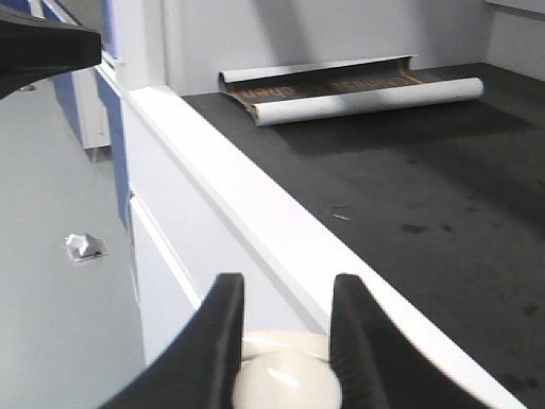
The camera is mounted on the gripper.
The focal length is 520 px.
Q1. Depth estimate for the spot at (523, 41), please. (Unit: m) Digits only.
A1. 1.066

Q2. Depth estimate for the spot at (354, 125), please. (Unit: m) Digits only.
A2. 0.782

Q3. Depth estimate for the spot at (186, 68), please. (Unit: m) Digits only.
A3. 0.849

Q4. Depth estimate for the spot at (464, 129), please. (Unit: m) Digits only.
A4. 0.789

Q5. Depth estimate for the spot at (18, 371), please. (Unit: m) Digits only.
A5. 1.427

